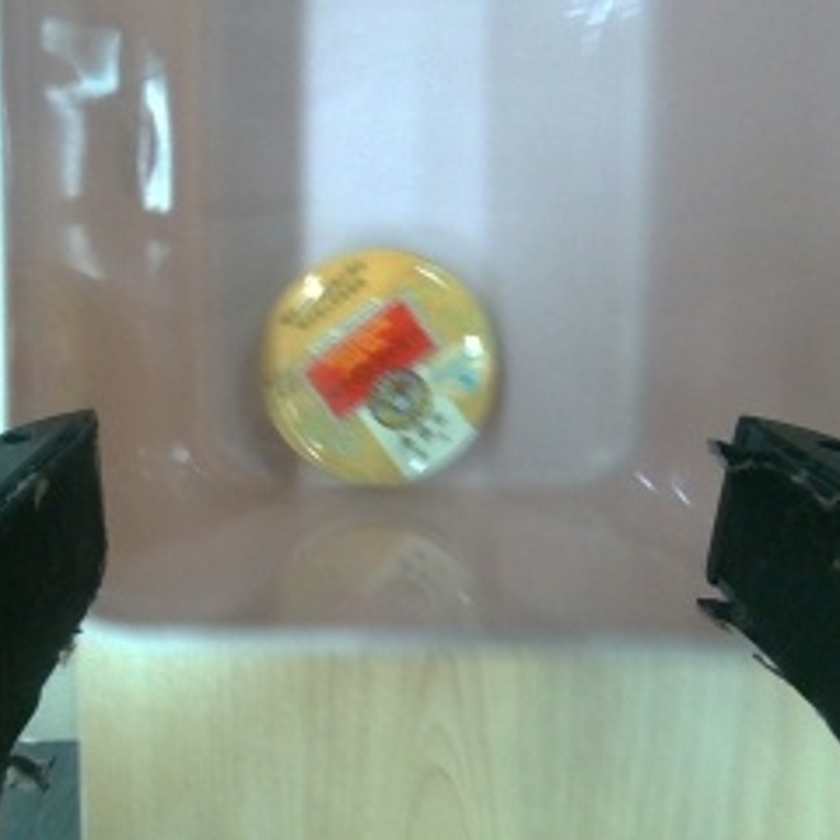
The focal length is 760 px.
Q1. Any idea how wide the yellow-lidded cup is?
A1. To grasp the yellow-lidded cup, the gripper must open about 7.5 cm.

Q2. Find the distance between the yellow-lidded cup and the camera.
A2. Along the camera's viewing axis, the yellow-lidded cup is 24.8 cm out.

